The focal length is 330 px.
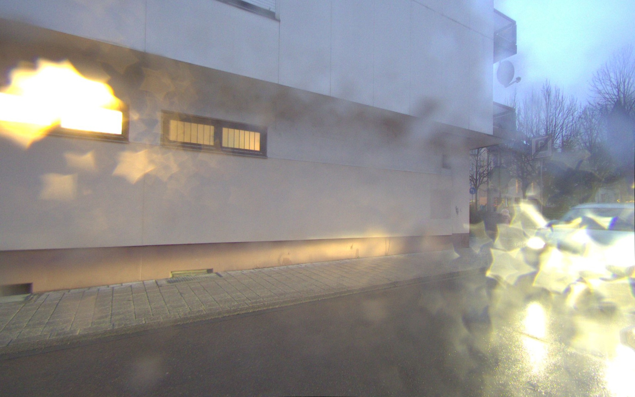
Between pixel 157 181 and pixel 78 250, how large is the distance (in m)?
1.71

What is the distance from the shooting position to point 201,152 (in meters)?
6.69

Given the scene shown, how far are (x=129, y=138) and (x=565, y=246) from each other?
865 cm

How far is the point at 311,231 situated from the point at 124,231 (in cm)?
396

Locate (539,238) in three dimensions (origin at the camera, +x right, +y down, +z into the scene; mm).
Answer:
(4571, 756, 6784)

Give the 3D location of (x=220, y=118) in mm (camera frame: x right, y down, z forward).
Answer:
(-2123, -1695, 6971)

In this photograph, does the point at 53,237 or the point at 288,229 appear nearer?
the point at 53,237

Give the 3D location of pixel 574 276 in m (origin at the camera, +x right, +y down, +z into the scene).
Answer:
(4.88, 1.40, 6.25)

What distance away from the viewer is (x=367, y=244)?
355 inches

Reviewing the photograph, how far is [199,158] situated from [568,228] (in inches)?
297

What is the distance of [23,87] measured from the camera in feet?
17.4

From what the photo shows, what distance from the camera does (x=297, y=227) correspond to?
786 cm

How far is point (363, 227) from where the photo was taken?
29.4ft

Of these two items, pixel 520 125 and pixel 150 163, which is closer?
pixel 150 163

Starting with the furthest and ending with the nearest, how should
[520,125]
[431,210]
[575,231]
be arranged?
1. [520,125]
2. [431,210]
3. [575,231]

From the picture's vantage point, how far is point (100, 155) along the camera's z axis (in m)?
5.78

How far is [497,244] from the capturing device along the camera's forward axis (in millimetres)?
11102

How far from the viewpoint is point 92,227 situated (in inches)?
225

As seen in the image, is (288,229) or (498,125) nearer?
(288,229)

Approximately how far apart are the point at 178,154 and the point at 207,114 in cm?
101

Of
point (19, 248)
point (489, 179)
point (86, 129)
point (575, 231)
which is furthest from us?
point (489, 179)

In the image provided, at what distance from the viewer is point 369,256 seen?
349 inches

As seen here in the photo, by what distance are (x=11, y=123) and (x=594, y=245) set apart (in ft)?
33.9
